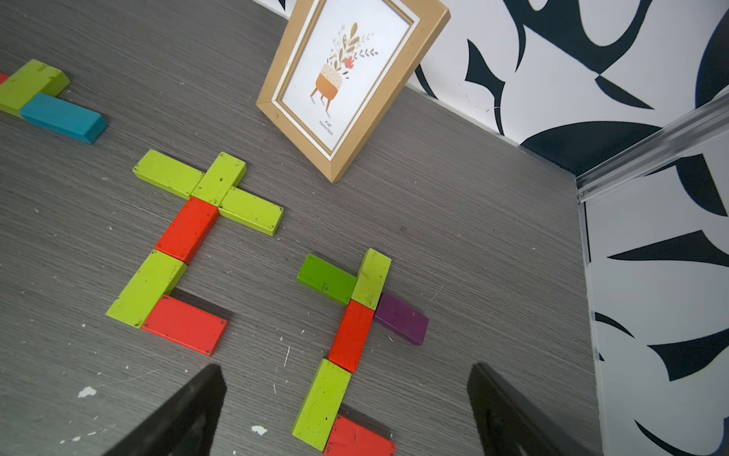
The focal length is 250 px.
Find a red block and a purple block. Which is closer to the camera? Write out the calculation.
Red block: pixel (178, 322), depth ≈ 22.1 cm
Purple block: pixel (396, 315), depth ≈ 27.1 cm
Comparison: 22.1 < 27.1
Answer: red block
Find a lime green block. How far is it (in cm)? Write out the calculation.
Position in the image: (160, 271)
Opposite edges: (131, 278), (159, 299)
Apparent size = sqrt((159 - 131)^2 + (299 - 278)^2) = 35 px
Physical size ≈ 3.0 cm
Depth = focal length * physical size / apparent size = 250 * 3.0 / 35 = 21.4 cm
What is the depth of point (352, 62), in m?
0.265
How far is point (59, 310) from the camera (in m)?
0.219
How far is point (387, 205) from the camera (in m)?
0.337
